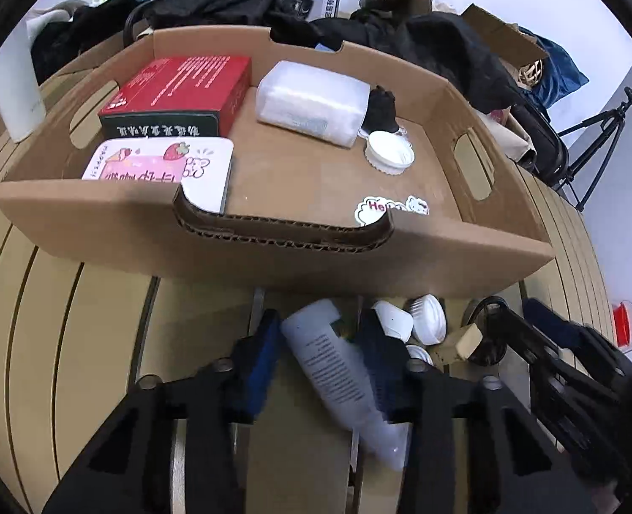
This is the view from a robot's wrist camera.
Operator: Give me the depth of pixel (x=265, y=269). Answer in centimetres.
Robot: About 11.0 cm.
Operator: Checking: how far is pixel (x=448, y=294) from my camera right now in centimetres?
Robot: Depth: 15.0 cm.
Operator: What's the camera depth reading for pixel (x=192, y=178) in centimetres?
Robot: Pixel (x=192, y=178) sits about 12.9 cm away.
